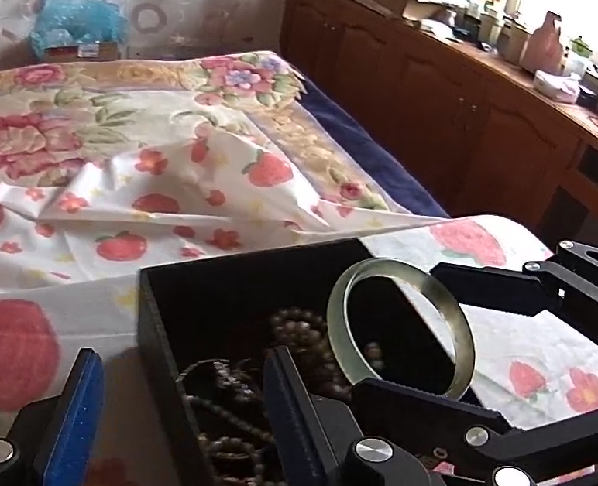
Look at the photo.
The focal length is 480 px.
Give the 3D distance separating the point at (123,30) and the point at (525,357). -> I'd say 74.5 inches.
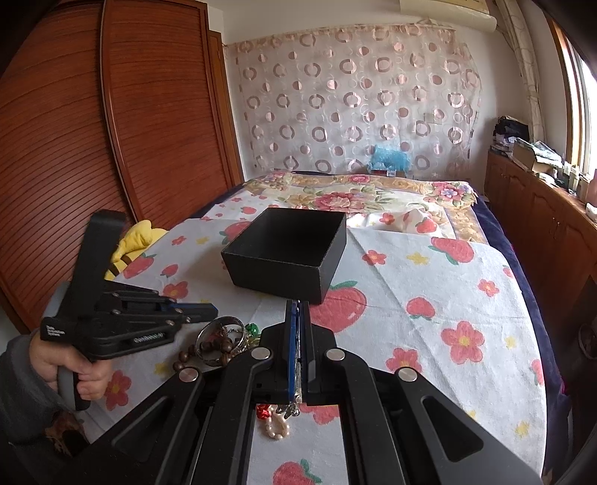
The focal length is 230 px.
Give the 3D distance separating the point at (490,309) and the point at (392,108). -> I'd say 78.0 inches.
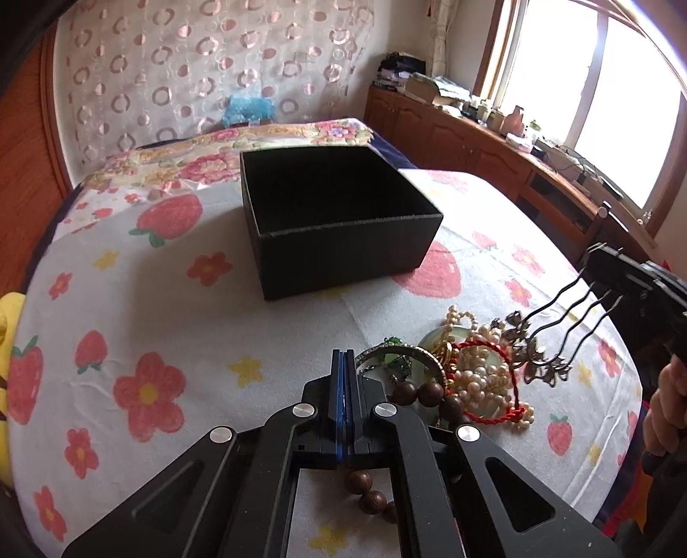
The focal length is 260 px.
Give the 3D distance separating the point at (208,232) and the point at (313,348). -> I'd say 5.6 inches.
